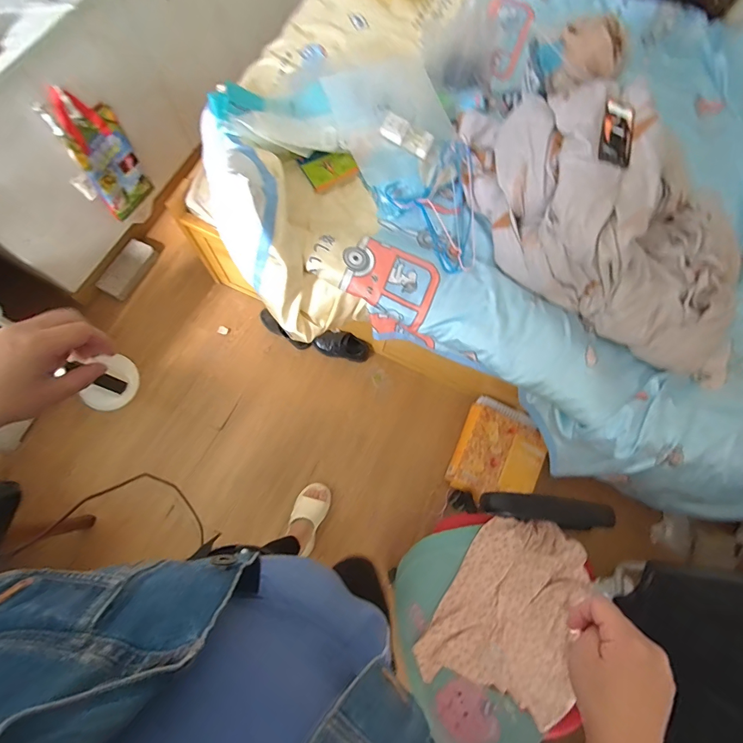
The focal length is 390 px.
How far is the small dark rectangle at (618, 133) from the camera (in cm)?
89.5
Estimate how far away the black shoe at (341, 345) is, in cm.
144.4
